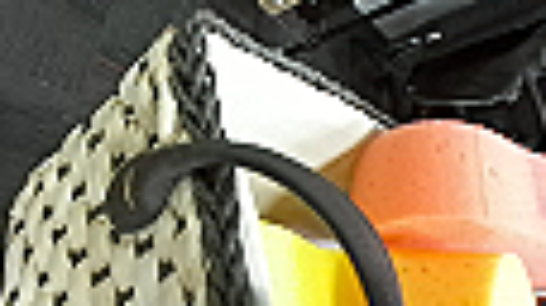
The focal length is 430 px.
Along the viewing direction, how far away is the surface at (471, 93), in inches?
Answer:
Close to 44.9 inches.
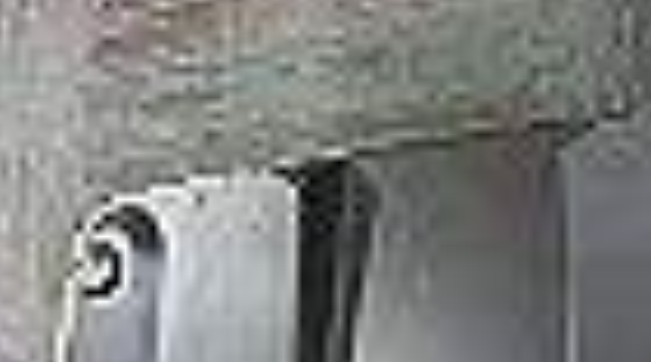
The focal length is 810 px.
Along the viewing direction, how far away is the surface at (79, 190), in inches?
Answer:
Close to 43.7 inches.
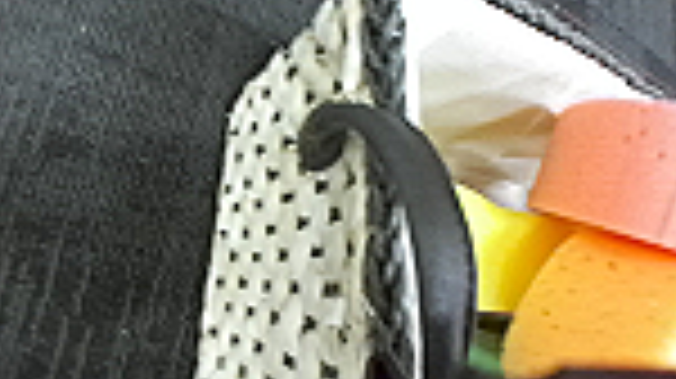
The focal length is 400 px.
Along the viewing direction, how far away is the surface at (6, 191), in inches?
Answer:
Close to 8.7 inches.
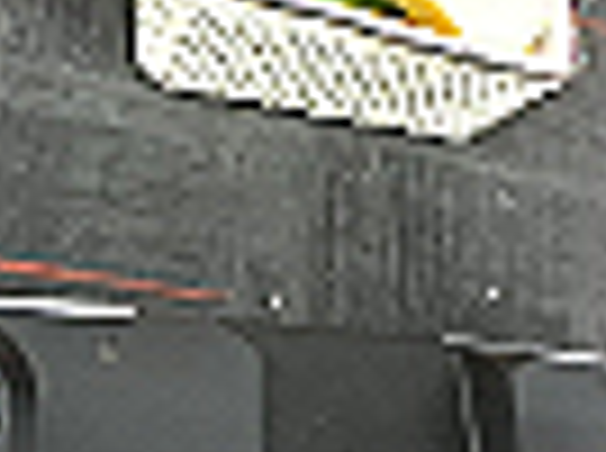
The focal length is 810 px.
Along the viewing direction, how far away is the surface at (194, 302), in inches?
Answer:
Close to 29.7 inches.
